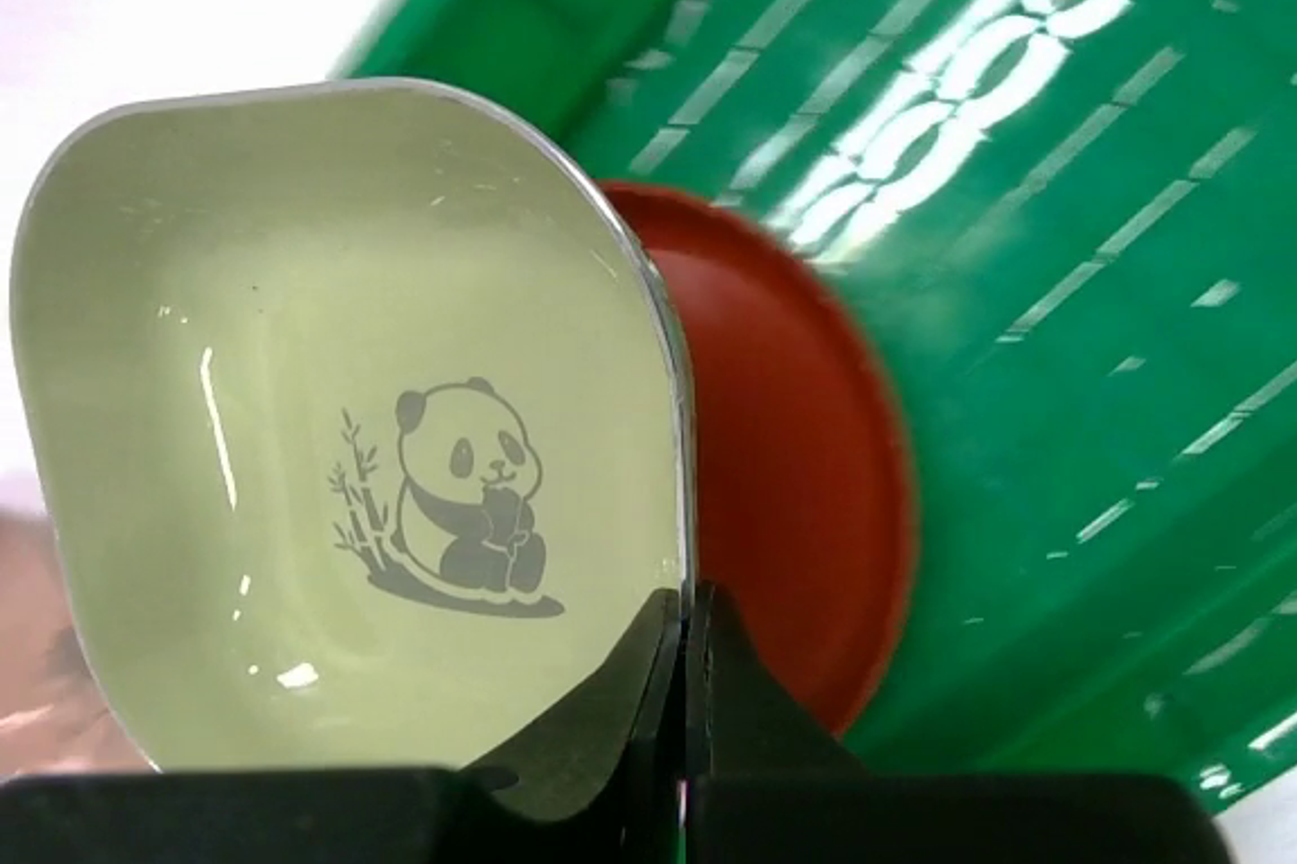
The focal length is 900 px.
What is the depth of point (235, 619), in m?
0.183
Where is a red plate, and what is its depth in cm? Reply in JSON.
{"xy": [801, 486], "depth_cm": 23.3}
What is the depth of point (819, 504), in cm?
23.2
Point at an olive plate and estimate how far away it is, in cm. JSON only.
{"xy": [339, 395], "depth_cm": 17.2}
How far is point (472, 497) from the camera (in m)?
0.168
